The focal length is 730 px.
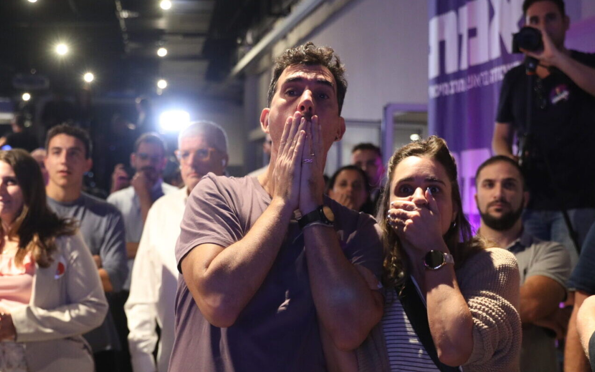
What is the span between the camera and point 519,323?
181 centimetres

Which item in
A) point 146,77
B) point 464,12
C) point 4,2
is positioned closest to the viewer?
point 464,12

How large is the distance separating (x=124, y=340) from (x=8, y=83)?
1492cm

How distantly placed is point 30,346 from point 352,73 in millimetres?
7426

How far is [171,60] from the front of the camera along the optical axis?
18.0 metres

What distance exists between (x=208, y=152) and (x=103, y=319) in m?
0.86

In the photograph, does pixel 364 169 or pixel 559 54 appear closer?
pixel 559 54

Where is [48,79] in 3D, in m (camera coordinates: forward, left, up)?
(17.33, 6.01, 2.56)

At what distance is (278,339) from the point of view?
150 centimetres

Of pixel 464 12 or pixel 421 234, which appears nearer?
pixel 421 234

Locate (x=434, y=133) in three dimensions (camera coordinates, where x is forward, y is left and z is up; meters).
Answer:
(4.00, -0.74, 0.28)

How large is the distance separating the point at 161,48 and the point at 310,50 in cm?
1508

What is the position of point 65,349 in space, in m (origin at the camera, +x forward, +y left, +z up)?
(2.73, 0.89, -0.63)

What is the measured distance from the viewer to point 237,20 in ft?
45.3

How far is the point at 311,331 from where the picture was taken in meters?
1.54

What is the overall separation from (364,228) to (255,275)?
34 centimetres

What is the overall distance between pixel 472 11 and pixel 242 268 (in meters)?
2.62

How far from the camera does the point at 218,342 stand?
1.53 metres

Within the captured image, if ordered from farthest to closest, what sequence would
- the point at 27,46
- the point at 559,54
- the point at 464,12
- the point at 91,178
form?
the point at 27,46
the point at 91,178
the point at 464,12
the point at 559,54

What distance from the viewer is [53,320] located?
2.63 m

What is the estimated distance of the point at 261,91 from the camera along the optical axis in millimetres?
15532

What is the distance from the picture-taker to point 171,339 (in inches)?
117

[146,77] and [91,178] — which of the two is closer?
[91,178]
